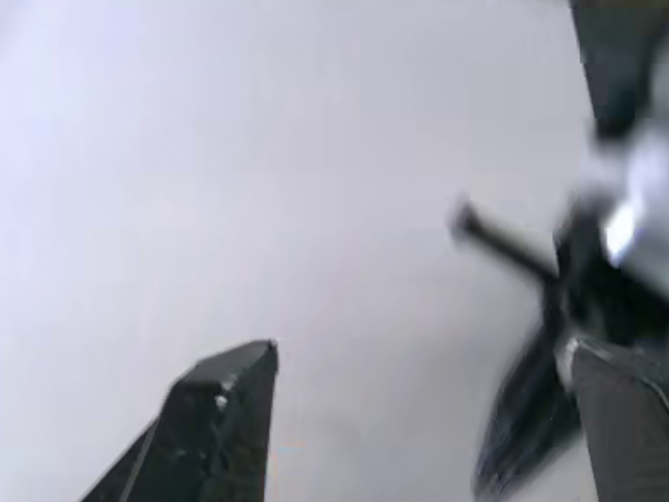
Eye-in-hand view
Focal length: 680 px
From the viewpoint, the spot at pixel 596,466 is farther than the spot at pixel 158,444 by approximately 0.9 inches.
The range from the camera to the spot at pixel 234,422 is 2.9 inches.
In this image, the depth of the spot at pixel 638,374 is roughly 3.0 inches.
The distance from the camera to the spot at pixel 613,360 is 3.4 inches.
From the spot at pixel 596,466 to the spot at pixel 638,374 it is 0.8 inches.
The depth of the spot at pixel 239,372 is 3.1 inches.
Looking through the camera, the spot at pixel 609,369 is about 3.4 inches away.
